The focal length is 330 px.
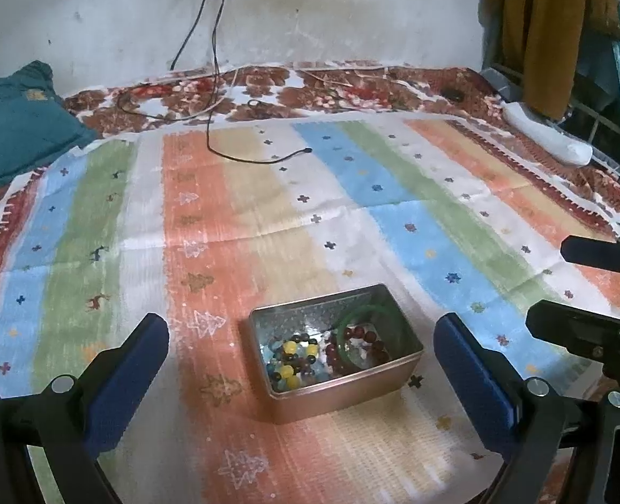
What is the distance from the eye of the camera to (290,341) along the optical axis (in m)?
0.335

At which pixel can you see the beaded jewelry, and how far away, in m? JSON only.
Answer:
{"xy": [322, 352], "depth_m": 0.336}

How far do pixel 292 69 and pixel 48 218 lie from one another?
88.6 centimetres

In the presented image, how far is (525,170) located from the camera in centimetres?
75.0

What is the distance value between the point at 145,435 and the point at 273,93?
93.4cm

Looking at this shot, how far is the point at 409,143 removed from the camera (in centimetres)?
77.4

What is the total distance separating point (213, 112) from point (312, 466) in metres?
0.840

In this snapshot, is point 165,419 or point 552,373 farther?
point 552,373

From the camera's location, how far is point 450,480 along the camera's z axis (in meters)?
0.221

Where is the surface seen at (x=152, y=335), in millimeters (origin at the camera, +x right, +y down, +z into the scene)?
(-52, 29, 99)

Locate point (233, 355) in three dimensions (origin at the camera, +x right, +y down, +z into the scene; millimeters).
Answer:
(-78, 107, 322)

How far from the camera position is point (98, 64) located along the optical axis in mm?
794

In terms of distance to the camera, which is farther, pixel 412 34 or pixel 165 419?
pixel 412 34

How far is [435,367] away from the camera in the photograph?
1.066ft

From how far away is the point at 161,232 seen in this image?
452 mm

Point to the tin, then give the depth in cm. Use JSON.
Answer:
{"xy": [394, 379], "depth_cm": 28.7}

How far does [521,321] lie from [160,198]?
23.08 inches

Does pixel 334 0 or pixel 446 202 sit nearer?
pixel 446 202

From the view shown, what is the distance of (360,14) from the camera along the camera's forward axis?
0.963 meters
